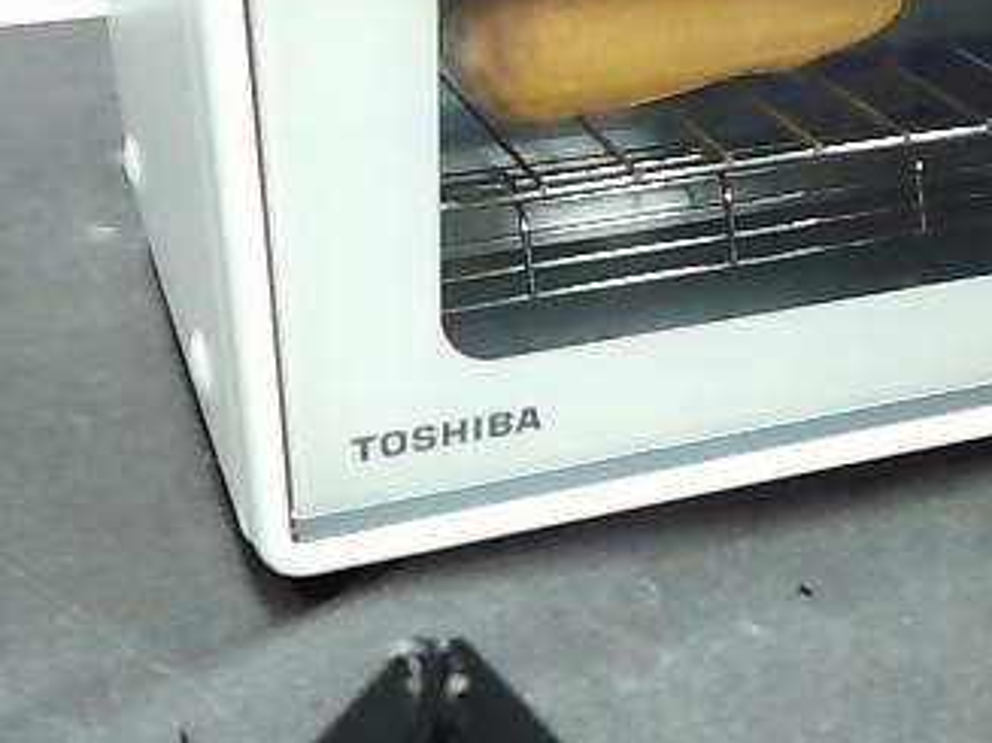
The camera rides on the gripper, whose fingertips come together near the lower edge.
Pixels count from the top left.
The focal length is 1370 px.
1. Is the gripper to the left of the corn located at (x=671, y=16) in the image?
yes
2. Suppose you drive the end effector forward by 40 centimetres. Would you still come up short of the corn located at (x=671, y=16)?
no
